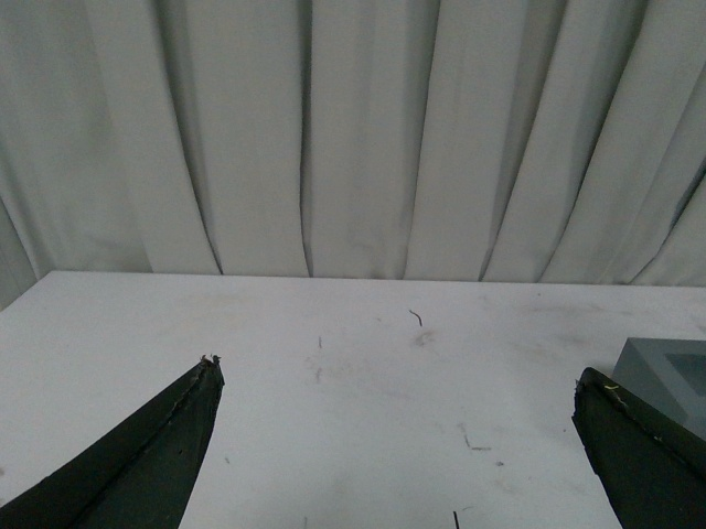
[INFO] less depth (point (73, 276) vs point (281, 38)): point (281, 38)
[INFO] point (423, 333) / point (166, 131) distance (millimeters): 370
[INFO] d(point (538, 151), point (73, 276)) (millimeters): 632
